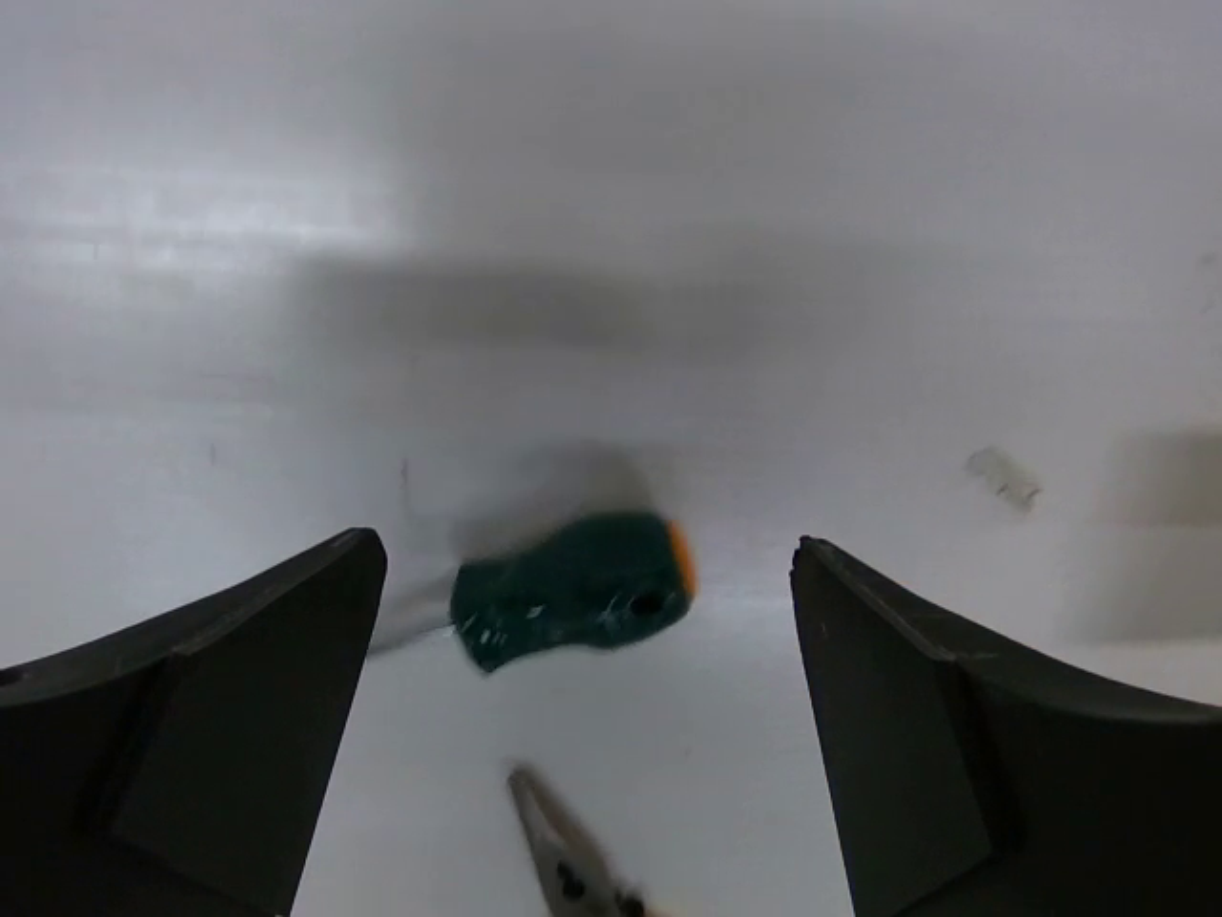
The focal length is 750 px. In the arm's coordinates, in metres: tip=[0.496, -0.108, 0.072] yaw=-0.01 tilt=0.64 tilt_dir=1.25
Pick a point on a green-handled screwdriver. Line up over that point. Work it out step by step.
Green-handled screwdriver: at (608, 581)
Spot straight below the gripper: (547, 478)
Error right in the image: about 0.010 m
Error up in the image: about -0.018 m
Image right, in the arm's axes = (cos(yaw), sin(yaw)) = (cos(-0.01), sin(-0.01)) = (1.000, -0.010)
Image up, in the arm's axes = (-sin(yaw), cos(yaw)) = (0.010, 1.000)
Move = error right * image right + error up * image up = 0.010 * (1.000, -0.010) + (-0.018) * (0.010, 1.000) = (0.010, -0.018) m
New position = tip + move = (0.496, -0.108) + (0.010, -0.018) = (0.506, -0.126) m
Distance to move = sqrt(0.010^2 + (-0.018)^2) = 0.021 m
Lined up before the move (within 0.02 m)? 0.021 >= 0.02, so no
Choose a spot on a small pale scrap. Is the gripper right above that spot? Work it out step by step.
Small pale scrap: at (1007, 478)
Spot straight below the gripper: (547, 478)
Error right in the image: about 0.139 m
Error up in the image: about -0.008 m
Image right, in the arm's axes = (cos(yaw), sin(yaw)) = (cos(-0.01), sin(-0.01)) = (1.000, -0.010)
Image up, in the arm's axes = (-sin(yaw), cos(yaw)) = (0.010, 1.000)
Move = error right * image right + error up * image up = 0.139 * (1.000, -0.010) + (-0.008) * (0.010, 1.000) = (0.139, -0.009) m
New position = tip + move = (0.496, -0.108) + (0.139, -0.009) = (0.635, -0.117) m
Distance to move = sqrt(0.139^2 + (-0.009)^2) = 0.139 m
Lined up (within 0.02 m)? 0.139 >= 0.02, so no
